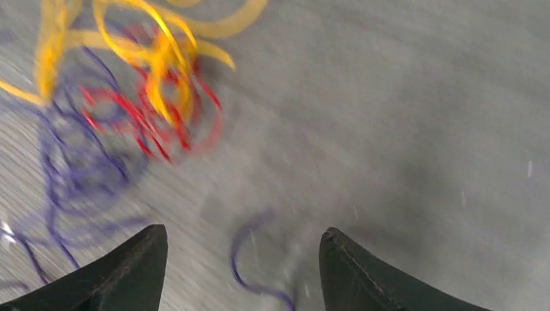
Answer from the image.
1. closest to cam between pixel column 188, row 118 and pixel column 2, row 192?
Pixel column 188, row 118.
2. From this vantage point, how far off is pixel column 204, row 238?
6.9 in.
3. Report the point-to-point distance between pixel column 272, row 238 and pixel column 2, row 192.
6.2 in.
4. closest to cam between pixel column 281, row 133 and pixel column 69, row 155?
Pixel column 281, row 133.
